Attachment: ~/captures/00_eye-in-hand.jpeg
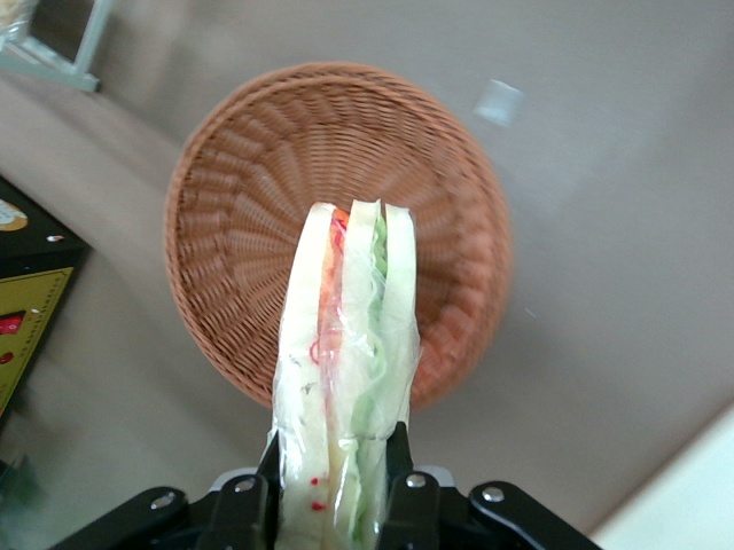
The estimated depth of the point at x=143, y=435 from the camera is 49.8 cm.
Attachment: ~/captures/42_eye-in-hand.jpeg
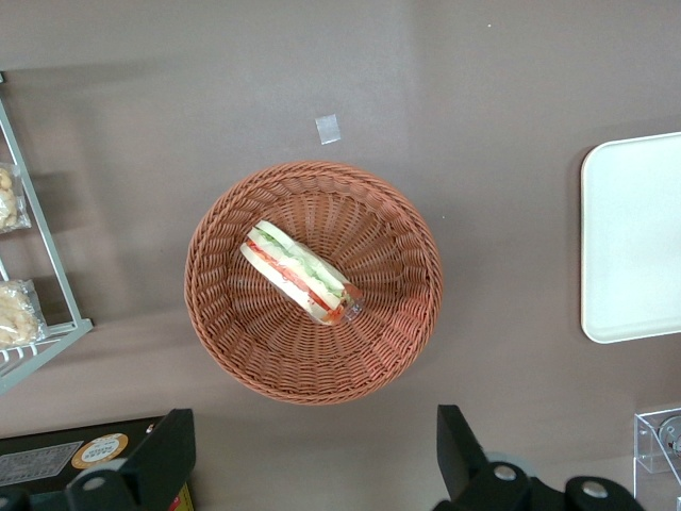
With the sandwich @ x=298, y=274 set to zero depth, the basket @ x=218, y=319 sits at 7.3 cm.
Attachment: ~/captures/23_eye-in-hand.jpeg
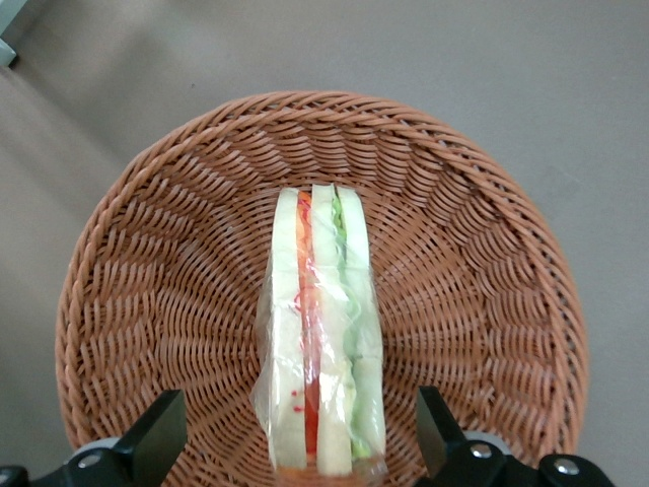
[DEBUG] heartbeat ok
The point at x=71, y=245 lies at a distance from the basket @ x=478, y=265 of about 27.6 cm.
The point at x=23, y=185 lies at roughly 28.1 cm from the camera.
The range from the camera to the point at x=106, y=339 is 23.5 cm.
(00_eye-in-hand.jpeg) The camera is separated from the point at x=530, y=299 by 37.4 cm.
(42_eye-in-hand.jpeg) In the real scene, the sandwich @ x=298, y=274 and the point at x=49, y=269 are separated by 33.5 cm, point to point.
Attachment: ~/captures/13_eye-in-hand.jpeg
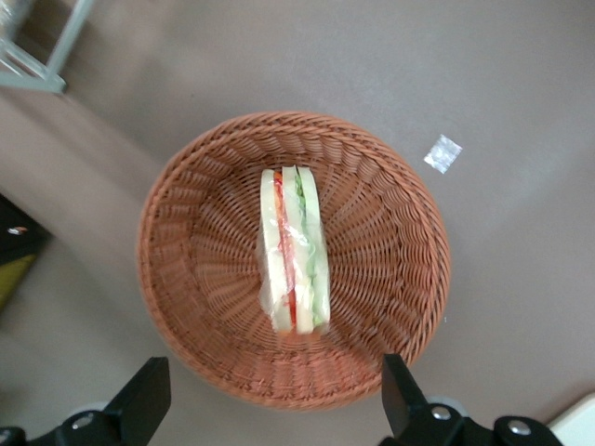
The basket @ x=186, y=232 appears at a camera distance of 36.5 cm.
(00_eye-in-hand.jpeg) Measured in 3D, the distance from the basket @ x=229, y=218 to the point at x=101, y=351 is 23.3 cm.
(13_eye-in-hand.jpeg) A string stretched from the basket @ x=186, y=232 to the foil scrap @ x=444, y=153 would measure 26.6 cm.
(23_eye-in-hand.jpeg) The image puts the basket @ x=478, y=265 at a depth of 23.0 cm.
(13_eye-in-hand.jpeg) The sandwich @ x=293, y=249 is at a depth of 27.9 cm.
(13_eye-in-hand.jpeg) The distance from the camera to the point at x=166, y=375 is 14.3 cm.
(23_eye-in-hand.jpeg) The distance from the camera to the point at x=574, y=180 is 24.8 cm.
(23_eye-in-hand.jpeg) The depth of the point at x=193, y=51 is 26.6 cm.
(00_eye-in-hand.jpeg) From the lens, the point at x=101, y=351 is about 48.9 cm away.
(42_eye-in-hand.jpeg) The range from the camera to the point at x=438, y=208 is 51.1 cm.
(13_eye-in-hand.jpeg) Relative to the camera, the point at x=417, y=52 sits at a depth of 32.5 cm.
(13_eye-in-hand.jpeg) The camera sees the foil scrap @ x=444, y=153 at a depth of 34.5 cm.
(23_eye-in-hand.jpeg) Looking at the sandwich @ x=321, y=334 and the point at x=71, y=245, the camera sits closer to the sandwich @ x=321, y=334.
